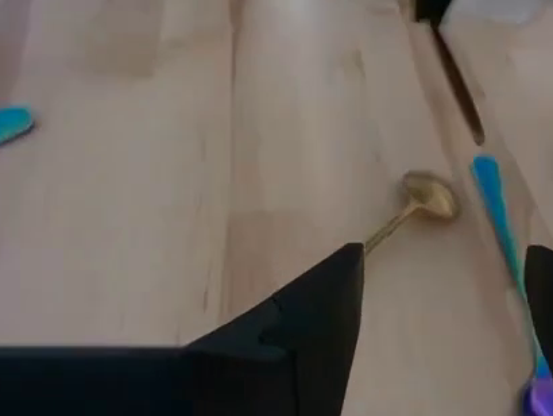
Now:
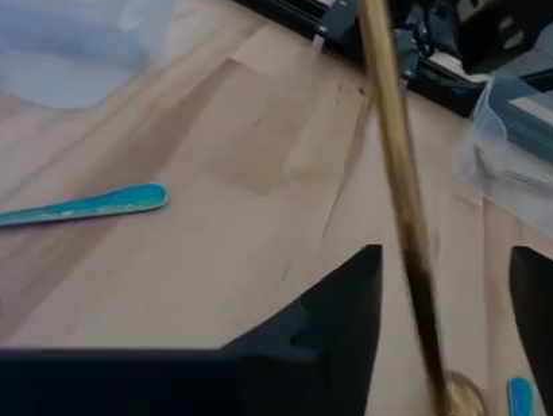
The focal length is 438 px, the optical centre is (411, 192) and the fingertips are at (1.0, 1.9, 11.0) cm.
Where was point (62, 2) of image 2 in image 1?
out of view
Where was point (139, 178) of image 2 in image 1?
out of view
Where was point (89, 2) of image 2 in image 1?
out of view
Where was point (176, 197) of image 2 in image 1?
[44, 114]
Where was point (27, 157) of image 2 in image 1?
out of view
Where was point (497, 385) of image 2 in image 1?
[460, 174]
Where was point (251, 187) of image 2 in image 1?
[128, 72]
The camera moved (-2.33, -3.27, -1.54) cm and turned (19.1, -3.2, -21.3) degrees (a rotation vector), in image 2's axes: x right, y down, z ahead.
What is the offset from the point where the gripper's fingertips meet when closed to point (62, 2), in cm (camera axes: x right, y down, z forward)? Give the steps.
Same point in image 1: out of view, so can't triangulate
Estimated depth ≈ 23.1 cm
Right of the camera ≈ -18.7 cm
Down from the camera ≈ -10.2 cm
From the fingertips = (right, down, depth) − fingertips = (-18.7, -10.2, 23.1) − (1.0, 1.9, 11.0) = (-19.7, -12.1, 12.1) cm
If I closed now, would that point be between the fingertips? no
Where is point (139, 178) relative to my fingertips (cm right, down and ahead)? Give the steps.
Same point in image 1: out of view, so can't triangulate
Estimated depth ≈ 27.1 cm
Right of the camera ≈ -17.0 cm
Down from the camera ≈ -0.9 cm
From the fingertips = (right, down, depth) − fingertips = (-17.0, -0.9, 27.1) − (1.0, 1.9, 11.0) = (-18.0, -2.8, 16.1) cm
If I closed now, would that point be between the fingertips? no
